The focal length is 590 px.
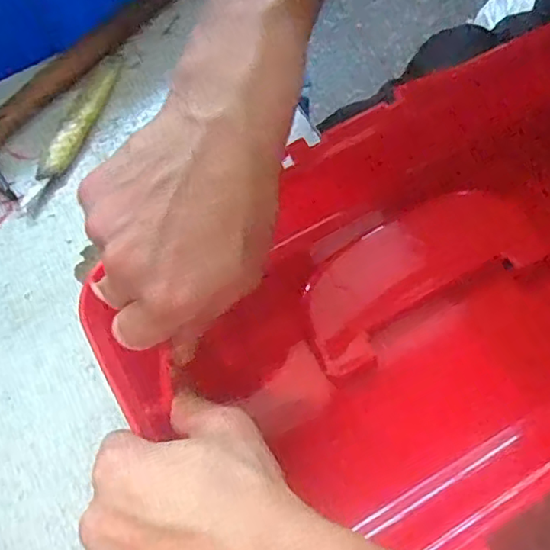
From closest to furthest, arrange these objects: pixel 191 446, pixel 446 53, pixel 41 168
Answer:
pixel 191 446 < pixel 41 168 < pixel 446 53

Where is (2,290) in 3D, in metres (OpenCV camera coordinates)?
(-0.174, 0.009, 0.389)

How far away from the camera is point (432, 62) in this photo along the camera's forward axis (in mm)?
512

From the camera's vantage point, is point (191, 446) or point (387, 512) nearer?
point (191, 446)

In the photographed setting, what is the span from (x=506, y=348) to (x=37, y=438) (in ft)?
0.91

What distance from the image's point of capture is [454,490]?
310mm

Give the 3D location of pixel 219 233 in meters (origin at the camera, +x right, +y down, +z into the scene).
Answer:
(-0.023, -0.018, 0.247)

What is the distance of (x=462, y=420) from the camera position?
1.134ft

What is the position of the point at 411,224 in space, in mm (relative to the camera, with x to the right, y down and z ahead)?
(86, -32, 371)

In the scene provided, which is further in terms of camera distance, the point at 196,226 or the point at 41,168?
the point at 41,168

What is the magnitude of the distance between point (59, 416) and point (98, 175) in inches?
6.56

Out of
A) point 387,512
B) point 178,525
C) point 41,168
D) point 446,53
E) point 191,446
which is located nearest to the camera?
point 178,525

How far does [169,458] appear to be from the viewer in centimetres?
24.7

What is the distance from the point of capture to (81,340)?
14.65 inches

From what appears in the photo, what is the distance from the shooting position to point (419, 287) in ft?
1.22

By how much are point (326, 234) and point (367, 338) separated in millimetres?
70

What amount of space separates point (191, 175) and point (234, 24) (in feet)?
0.24

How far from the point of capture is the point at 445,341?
0.36 metres

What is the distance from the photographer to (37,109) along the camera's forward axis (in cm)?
42.7

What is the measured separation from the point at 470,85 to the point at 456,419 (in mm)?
199

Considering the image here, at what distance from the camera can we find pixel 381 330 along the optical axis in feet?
1.22

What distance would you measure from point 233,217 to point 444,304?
0.577ft
